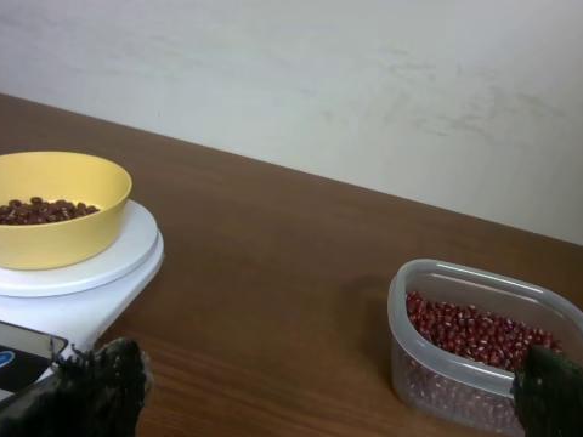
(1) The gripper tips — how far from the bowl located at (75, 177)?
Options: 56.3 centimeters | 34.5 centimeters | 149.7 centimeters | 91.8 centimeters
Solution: 34.5 centimeters
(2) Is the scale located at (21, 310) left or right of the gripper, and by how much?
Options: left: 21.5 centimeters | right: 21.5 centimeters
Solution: left: 21.5 centimeters
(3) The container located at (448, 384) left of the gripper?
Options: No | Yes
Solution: No
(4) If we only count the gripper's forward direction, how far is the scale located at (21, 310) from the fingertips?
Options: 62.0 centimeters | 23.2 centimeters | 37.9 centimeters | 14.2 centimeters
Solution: 14.2 centimeters
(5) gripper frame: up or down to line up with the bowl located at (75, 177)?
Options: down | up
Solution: down
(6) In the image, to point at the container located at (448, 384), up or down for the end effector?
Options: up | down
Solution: down
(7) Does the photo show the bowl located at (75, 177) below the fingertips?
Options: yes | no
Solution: no
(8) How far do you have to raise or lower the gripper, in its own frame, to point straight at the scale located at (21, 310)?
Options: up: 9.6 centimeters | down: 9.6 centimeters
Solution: down: 9.6 centimeters
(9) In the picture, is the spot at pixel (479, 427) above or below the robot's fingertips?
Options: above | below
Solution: below
